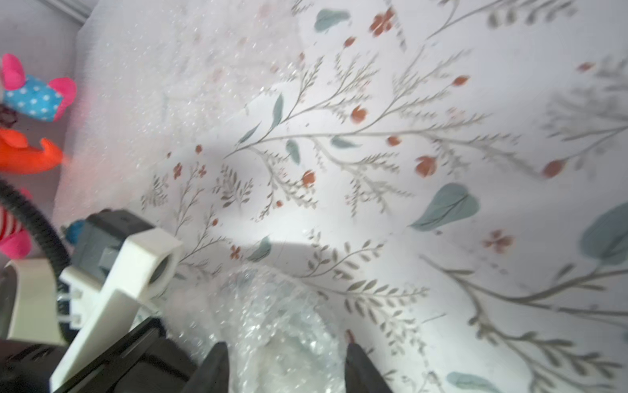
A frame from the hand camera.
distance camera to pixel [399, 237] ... 6.4 inches
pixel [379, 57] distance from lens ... 7.5 inches
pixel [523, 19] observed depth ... 6.1 inches
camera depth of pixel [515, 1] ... 6.2 inches
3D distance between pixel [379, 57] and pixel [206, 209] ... 7.5 inches
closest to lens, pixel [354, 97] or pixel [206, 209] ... pixel [354, 97]
